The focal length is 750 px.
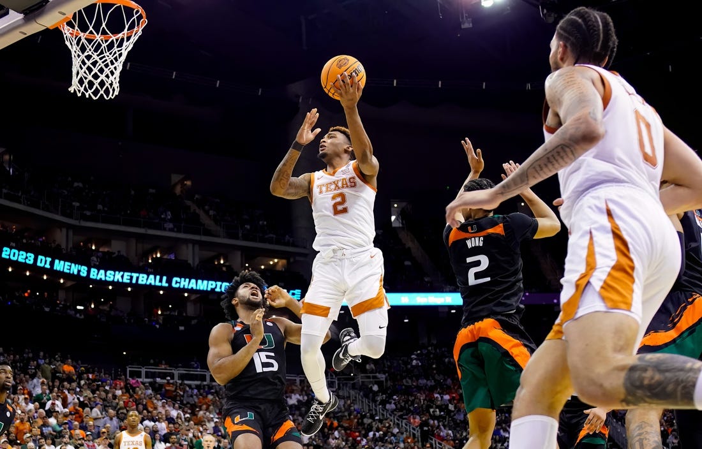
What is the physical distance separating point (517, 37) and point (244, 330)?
2389 centimetres

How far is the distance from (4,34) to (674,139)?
5.93 m

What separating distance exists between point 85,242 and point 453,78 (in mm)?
19195

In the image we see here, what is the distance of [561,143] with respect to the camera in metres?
3.36

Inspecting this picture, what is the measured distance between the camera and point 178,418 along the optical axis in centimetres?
2006

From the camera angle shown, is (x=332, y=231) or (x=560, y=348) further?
(x=332, y=231)

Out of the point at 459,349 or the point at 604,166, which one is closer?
the point at 604,166

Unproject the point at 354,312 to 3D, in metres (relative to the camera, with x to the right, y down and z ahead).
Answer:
(0.03, 0.84, 7.12)

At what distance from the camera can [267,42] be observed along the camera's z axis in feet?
99.8

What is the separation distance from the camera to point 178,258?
37062 millimetres

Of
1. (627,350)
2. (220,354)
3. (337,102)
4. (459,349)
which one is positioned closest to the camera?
(627,350)

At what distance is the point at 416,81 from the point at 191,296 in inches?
650

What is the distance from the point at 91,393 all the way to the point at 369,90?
55.5 feet

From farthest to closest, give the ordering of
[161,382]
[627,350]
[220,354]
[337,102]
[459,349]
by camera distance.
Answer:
[337,102] → [161,382] → [220,354] → [459,349] → [627,350]

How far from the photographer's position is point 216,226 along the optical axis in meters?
38.0

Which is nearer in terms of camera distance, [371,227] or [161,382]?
[371,227]

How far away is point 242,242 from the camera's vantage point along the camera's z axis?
3778 centimetres

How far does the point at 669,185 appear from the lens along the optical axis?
408 cm

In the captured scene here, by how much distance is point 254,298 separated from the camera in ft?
24.1

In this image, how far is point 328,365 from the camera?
33.4 metres

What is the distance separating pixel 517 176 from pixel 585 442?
298cm

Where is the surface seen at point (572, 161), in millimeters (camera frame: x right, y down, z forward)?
(1007, -286, 3400)

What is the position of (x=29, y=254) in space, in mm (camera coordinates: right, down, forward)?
(-12209, 1149, 28328)
